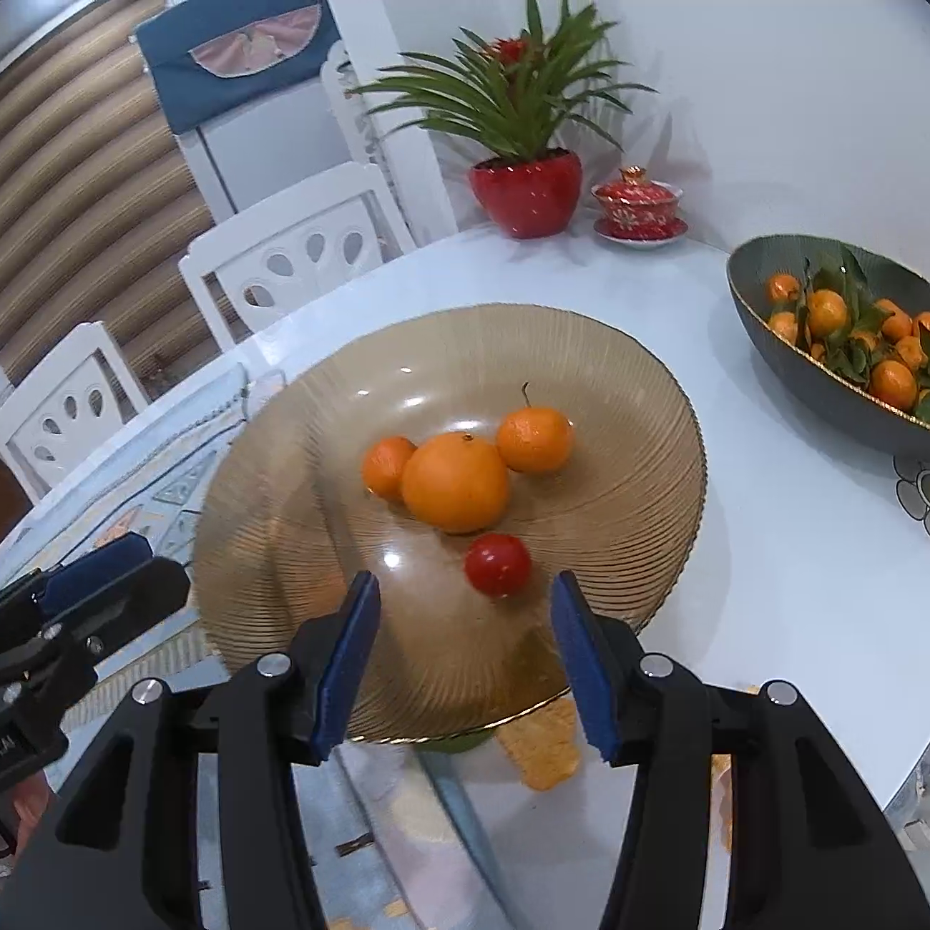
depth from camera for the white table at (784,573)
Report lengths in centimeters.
Close to 18.9 centimeters.
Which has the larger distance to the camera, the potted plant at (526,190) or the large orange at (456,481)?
Looks like the potted plant.
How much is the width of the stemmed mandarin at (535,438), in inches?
Best guess: 1.8 inches.
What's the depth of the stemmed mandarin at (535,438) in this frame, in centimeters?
Somewhere near 23.7 centimeters.
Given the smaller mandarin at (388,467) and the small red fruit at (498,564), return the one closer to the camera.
The small red fruit is closer to the camera.
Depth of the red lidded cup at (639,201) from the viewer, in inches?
Depth: 15.6 inches.
